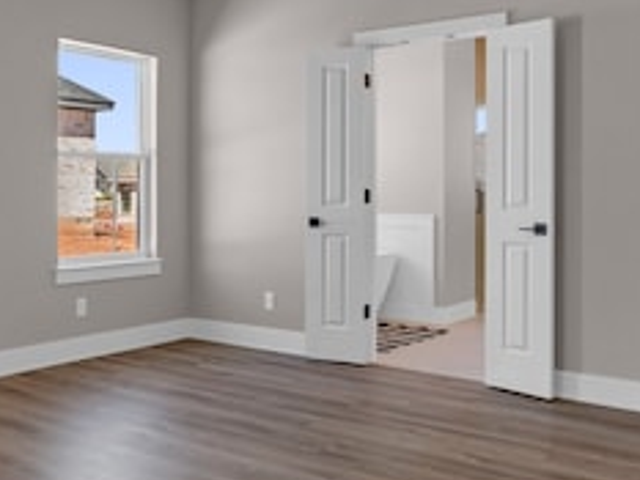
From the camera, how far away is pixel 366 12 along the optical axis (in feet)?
17.8

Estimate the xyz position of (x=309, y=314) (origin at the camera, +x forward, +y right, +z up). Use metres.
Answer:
(5.71, -0.10, -0.51)

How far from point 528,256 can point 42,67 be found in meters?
3.32

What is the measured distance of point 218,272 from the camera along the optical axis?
6264 mm

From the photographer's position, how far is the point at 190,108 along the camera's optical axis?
635 cm

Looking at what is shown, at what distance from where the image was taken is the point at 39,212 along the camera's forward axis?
5236 millimetres

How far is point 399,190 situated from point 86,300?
338cm

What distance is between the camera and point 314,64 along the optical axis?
18.2 ft

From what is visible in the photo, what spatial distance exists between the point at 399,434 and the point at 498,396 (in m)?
1.01

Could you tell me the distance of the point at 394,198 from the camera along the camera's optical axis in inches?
308

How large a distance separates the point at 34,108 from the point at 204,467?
2842 mm

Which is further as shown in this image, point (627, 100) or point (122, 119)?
point (122, 119)

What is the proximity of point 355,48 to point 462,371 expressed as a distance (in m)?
2.29

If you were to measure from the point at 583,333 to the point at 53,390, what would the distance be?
3.07 m

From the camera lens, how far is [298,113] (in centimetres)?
582

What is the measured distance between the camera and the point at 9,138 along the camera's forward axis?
5.01 m

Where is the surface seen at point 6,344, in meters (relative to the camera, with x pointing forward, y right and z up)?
(5.06, -2.02, -0.66)

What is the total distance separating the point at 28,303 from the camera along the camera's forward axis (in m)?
5.19

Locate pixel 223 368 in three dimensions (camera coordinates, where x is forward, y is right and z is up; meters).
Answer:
(5.34, -0.65, -0.84)
